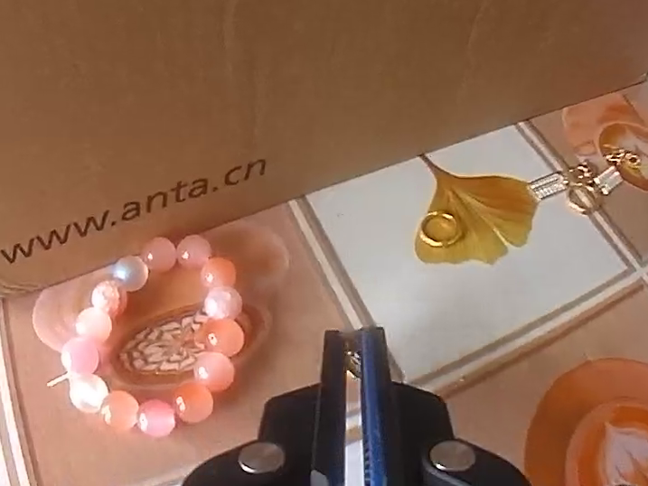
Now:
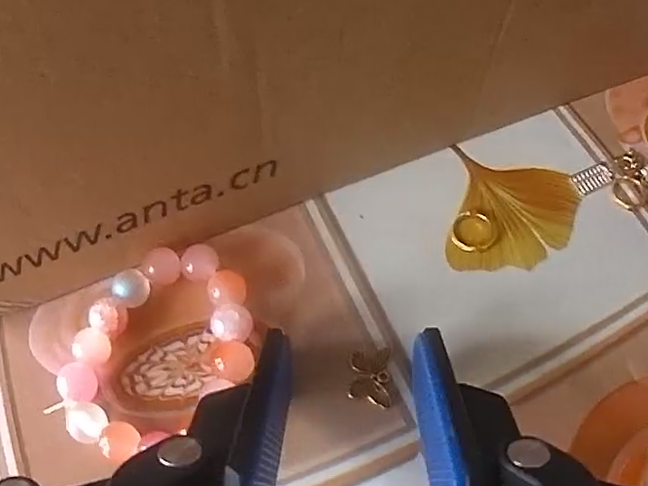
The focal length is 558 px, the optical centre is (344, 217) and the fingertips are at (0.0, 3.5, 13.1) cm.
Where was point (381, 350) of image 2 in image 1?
[357, 330]
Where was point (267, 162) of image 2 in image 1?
[257, 161]
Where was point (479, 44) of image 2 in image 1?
[447, 61]
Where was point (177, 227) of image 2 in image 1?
[174, 218]
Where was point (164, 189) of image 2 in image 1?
[166, 181]
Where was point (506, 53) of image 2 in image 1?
[473, 71]
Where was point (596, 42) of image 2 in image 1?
[553, 63]
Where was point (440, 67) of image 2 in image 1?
[413, 80]
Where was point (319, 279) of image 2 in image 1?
[301, 268]
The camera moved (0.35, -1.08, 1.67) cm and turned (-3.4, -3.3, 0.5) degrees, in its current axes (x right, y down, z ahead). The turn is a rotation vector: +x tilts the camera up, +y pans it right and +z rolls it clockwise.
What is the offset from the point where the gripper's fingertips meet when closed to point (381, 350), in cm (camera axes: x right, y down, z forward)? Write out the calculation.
In image 1: (357, 330)
Lens distortion: small
With the camera's turn undone = (357, 330) rotated by (3.4, 3.3, -0.5) degrees = (390, 296)
Disparity in y = 296 - 350 = -54 px
Pixels from centre = 296 - 217 = 79 px
Depth = (focal length × move down - pixels from centre × move ahead) / disparity = (558 × (-1.08) - 79 × 1.67) / (-54) = (-602.64 - 131.93) / (-54) = -734.57 / (-54) = 13.6 cm
Right of the camera = (x - centre x) × depth / focal length = (381 - 344) × 13.6 / 558 = 0.9 cm
Down from the camera = (y - centre y) × depth / focal length = (350 - 217) × 13.6 / 558 = 3.2 cm
Offset = (right, down, depth) - fingertips = (0.9, 3.2, 13.6) - (0.0, 3.5, 13.1) = (0.9, -0.3, 0.5) cm
Would closing now pinch that exact spot? maybe
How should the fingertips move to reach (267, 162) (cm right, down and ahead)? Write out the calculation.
In image 1: (257, 161)
Lens distortion: small
With the camera's turn undone = (257, 161) rotated by (3.4, 3.3, -0.5) degrees = (289, 128)
Disparity in y = 128 - 162 = -34 px
Pixels from centre = 128 - 217 = -89 px
Depth = (focal length × move down - pixels from centre × move ahead) / disparity = (558 × (-1.08) - (-89) × 1.67) / (-34) = (-602.64 - (-148.63)) / (-34) = -454.01 / (-34) = 13.4 cm
Right of the camera = (x - centre x) × depth / focal length = (267 - 344) × 13.4 / 558 = -1.8 cm
Down from the camera = (y - centre y) × depth / focal length = (162 - 217) × 13.4 / 558 = -1.3 cm
Offset = (right, down, depth) - fingertips = (-1.8, -1.3, 13.4) - (0.0, 3.5, 13.1) = (-1.8, -4.8, 0.3) cm
Would closing now pinch that exact spot? no
